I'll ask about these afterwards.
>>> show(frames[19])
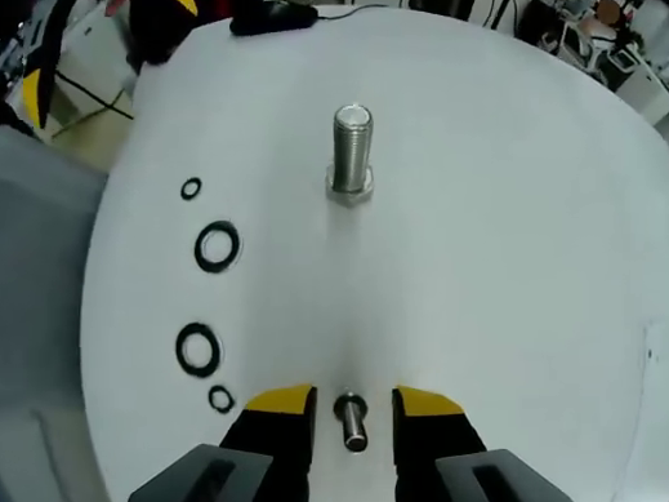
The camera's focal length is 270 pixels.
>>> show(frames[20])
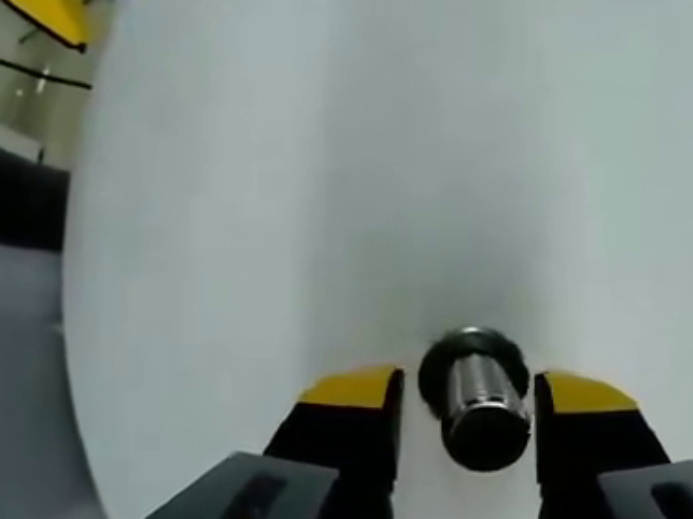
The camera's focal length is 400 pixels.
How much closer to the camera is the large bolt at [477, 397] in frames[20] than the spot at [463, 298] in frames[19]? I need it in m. 0.08
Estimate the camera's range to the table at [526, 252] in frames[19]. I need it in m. 0.17
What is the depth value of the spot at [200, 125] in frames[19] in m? 0.20
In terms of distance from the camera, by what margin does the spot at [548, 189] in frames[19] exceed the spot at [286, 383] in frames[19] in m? 0.04
